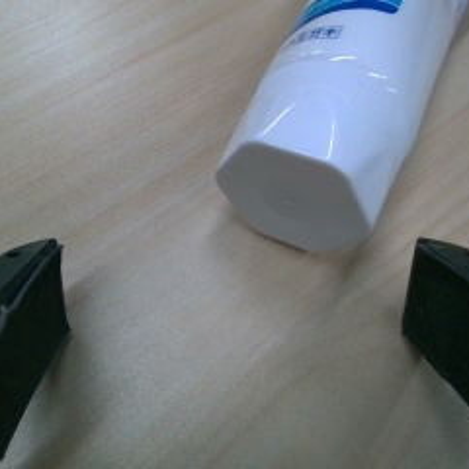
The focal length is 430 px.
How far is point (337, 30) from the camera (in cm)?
9.5
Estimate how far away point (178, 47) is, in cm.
15.3
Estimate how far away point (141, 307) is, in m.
0.108
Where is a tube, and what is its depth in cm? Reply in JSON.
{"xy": [321, 141], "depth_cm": 8.3}
